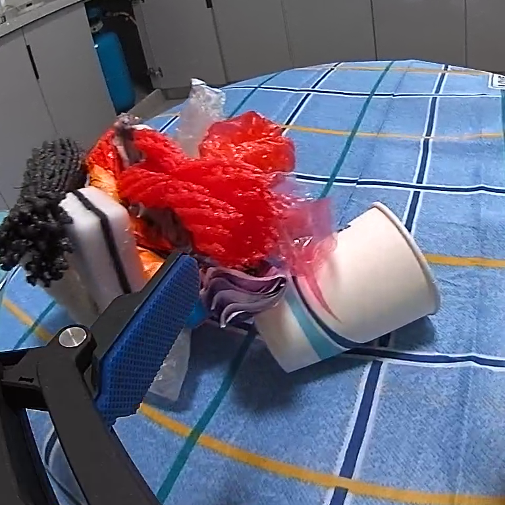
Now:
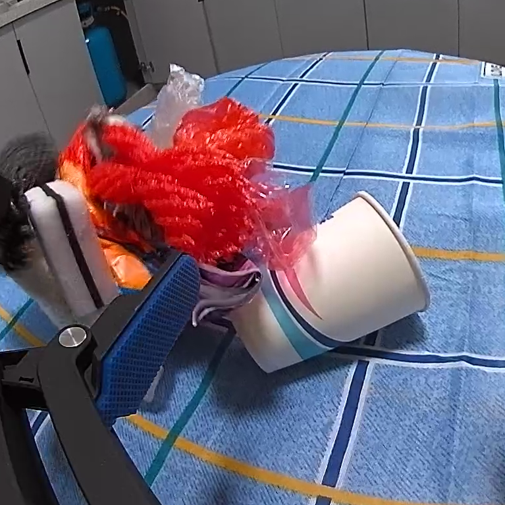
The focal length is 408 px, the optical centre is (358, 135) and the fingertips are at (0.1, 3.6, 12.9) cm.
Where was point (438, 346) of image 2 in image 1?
[448, 347]
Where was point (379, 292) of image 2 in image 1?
[393, 296]
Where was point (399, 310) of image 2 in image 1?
[411, 313]
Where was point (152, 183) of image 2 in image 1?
[183, 192]
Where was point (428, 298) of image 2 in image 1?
[438, 302]
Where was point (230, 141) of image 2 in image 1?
[254, 152]
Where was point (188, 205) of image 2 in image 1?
[219, 215]
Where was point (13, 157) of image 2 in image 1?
[43, 164]
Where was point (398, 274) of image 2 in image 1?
[410, 279]
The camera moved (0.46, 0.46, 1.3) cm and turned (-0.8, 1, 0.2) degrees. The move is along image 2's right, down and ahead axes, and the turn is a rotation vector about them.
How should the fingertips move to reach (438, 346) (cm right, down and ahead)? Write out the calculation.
In image 1: (448, 347)
Lens distortion: too large to triangulate
Depth ≈ 18.3 cm
Right of the camera ≈ 4.0 cm
Down from the camera ≈ 10.6 cm
From the fingertips = (right, down, depth) - fingertips = (4.0, 10.6, 18.3) - (0.1, 3.6, 12.9) = (3.9, 7.0, 5.4) cm
Between the fingers? no
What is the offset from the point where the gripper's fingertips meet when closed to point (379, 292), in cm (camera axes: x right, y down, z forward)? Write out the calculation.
In image 1: (393, 296)
Lens distortion: small
Without the rotation = (393, 296) rotated by (0.8, -1, -0.2) degrees = (386, 289)
Disparity in x = 386 - 379 = 7 px, too small to triangulate
Depth ≈ 17.3 cm
Right of the camera ≈ 0.9 cm
Down from the camera ≈ 7.0 cm
From the fingertips = (right, down, depth) - fingertips = (0.9, 7.0, 17.3) - (0.1, 3.6, 12.9) = (0.8, 3.4, 4.4) cm
Between the fingers? no
